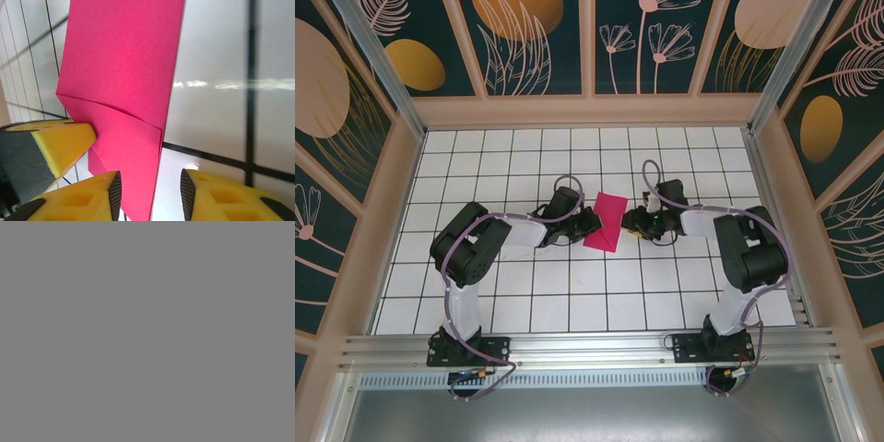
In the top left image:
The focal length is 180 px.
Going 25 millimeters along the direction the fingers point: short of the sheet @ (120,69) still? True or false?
True.
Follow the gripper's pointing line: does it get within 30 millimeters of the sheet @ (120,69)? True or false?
False.
